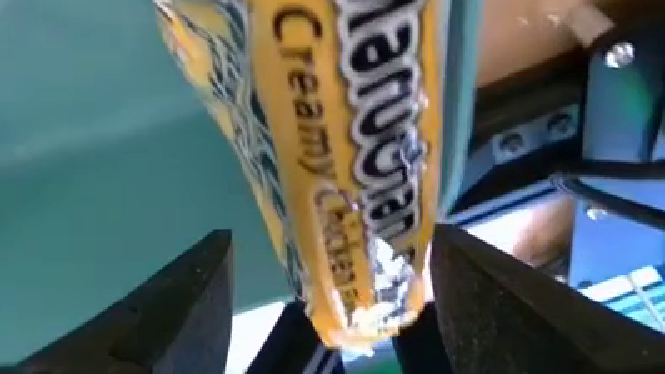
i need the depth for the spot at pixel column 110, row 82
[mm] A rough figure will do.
Around 171 mm.
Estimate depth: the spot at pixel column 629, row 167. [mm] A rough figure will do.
Around 215 mm.
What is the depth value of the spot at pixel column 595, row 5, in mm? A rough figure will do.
Around 205 mm.
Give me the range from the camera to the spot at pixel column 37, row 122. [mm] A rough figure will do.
Around 175 mm.
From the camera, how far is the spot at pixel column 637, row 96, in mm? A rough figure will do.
Around 213 mm.
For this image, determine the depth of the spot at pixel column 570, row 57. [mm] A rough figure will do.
Around 220 mm.
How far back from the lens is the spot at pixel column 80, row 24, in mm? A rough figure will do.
Around 156 mm.
